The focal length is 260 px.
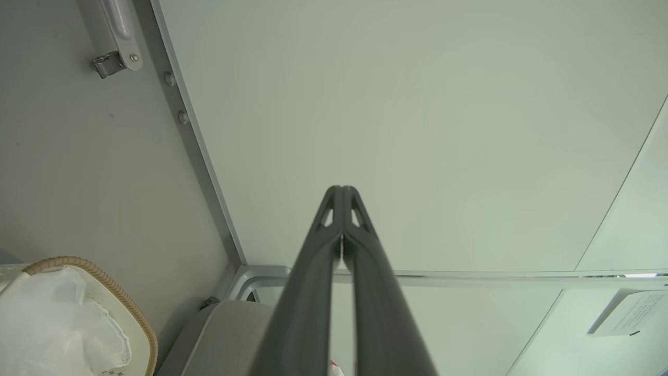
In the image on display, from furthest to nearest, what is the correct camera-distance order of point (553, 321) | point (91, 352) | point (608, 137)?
point (553, 321) → point (608, 137) → point (91, 352)

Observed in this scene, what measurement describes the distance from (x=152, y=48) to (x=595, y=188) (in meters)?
1.050

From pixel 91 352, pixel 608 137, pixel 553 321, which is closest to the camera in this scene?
pixel 91 352

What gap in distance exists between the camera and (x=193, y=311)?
702 mm

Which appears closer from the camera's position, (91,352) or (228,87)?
(91,352)

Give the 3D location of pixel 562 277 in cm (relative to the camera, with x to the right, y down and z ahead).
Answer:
(69.7, 27.5, 76.2)

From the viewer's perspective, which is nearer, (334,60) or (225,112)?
(334,60)

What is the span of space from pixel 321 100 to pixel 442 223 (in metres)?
0.460

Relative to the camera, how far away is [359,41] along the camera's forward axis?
0.476 m

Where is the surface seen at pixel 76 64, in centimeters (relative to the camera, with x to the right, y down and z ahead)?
(-43.1, -20.6, 39.6)

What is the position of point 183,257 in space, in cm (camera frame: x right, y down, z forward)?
(-39.5, 18.3, 66.7)

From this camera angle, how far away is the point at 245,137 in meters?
0.613

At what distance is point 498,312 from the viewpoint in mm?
868

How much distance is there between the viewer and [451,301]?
85.7cm

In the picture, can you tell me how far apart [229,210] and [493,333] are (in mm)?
1033

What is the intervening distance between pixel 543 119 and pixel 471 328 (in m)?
0.783

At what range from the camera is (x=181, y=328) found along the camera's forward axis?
2.142ft

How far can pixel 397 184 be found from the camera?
2.145ft

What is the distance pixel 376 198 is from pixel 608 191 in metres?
0.559

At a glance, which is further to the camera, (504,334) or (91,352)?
(504,334)

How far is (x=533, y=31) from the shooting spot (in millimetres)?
424

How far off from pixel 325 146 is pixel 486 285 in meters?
0.663

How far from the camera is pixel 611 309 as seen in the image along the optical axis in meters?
0.823
